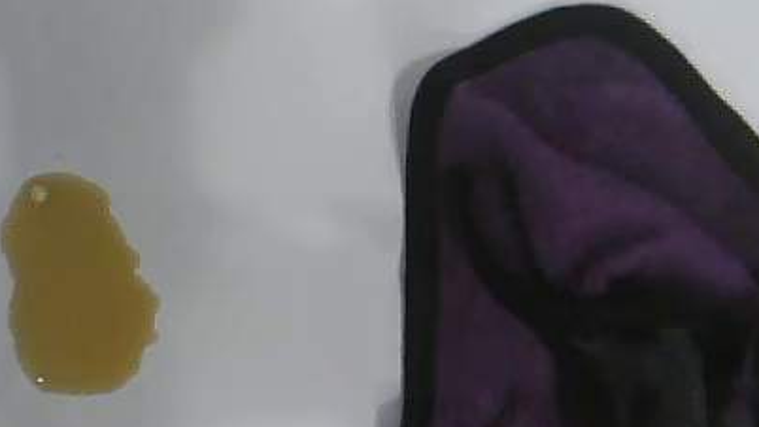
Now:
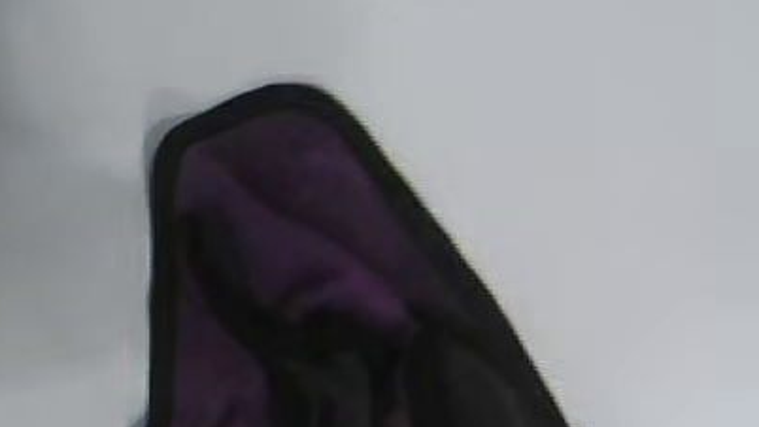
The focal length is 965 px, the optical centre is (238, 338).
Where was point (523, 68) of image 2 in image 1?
out of view
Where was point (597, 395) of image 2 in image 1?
out of view
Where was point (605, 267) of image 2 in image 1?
out of view
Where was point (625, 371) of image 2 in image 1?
out of view
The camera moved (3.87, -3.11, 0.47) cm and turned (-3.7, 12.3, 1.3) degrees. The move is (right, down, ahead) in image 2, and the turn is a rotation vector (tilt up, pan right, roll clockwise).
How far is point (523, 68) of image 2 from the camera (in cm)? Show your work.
In image 1: out of view, so can't triangulate
Depth ≈ 26.8 cm
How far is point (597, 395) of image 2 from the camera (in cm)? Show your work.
In image 1: out of view, so can't triangulate
Depth ≈ 27.1 cm
